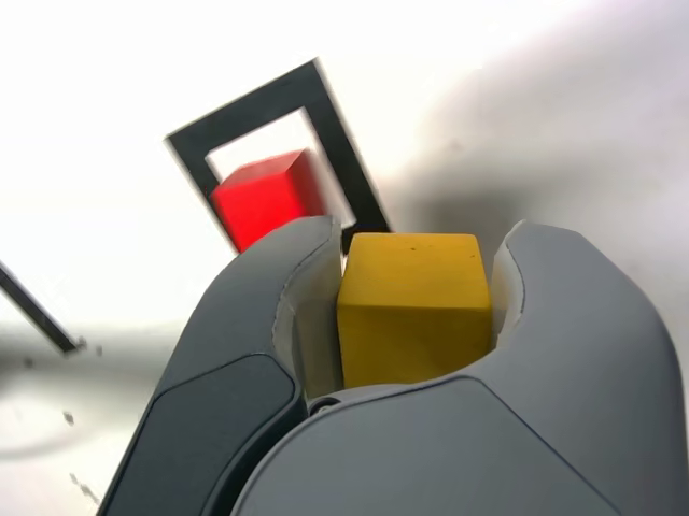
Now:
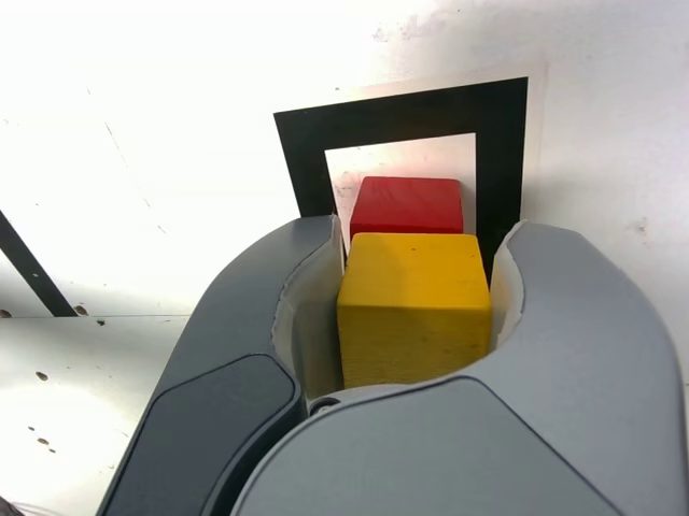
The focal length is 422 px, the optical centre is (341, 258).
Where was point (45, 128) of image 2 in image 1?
[22, 194]
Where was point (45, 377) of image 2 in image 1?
[72, 419]
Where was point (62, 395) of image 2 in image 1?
[89, 434]
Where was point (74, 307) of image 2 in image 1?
[76, 345]
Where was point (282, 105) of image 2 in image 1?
[167, 130]
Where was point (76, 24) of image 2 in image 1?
[24, 113]
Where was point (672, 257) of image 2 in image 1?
[494, 163]
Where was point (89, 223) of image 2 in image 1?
[69, 262]
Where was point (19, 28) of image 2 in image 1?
out of view
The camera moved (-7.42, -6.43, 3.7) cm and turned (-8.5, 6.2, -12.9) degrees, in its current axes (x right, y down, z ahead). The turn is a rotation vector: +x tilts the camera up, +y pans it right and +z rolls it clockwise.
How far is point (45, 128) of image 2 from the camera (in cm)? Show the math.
Match in image 1: (22, 194)
Lens distortion: small
Without the rotation = (22, 194) rotated by (8.5, -6.2, 12.9) degrees = (-41, 32)
Shift in y = 32 - 128 = -96 px
Pixels from centre = 32 - 258 = -226 px
Depth = (focal length * move down - pixels from centre * move ahead) / shift = (422 * (-6.43) - (-226) * 3.7) / (-96) = (-2713.46 - (-836.2)) / (-96) = -1877.26 / (-96) = 19.6 cm
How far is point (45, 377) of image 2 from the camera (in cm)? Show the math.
Match in image 1: (72, 419)
Lens distortion: small
Without the rotation = (72, 419) rotated by (8.5, -6.2, 12.9) degrees = (-10, 290)
Shift in y = 290 - 377 = -87 px
Pixels from centre = 290 - 258 = 32 px
Depth = (focal length * move down - pixels from centre * move ahead) / shift = (422 * (-6.43) - 32 * 3.7) / (-87) = (-2713.46 - 118.4) / (-87) = -2831.86 / (-87) = 32.6 cm
